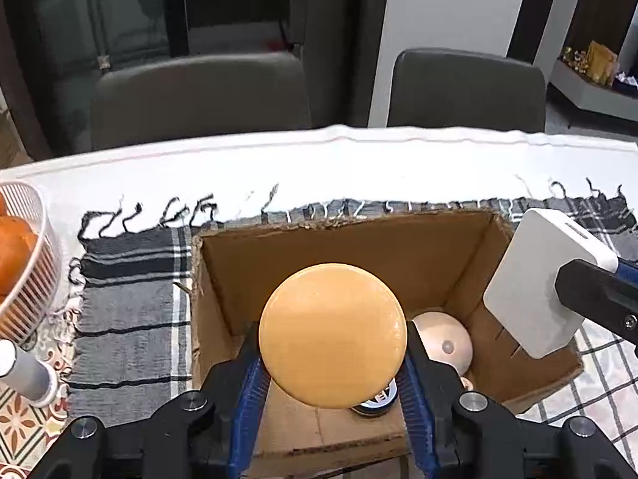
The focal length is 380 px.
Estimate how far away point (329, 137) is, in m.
0.574
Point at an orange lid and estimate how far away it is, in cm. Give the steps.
Position in the image: (332, 335)
Opposite edges: (258, 336), (406, 336)
Size in the image = 406 - 258 = 148 px
True size ~ 3.8 cm
Depth = focal length * true size / size in the image = 380 * 3.8 / 148 = 9.8 cm
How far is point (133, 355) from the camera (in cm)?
32.1
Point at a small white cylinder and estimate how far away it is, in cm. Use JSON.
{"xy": [22, 368], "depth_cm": 23.9}
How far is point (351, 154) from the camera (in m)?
0.553
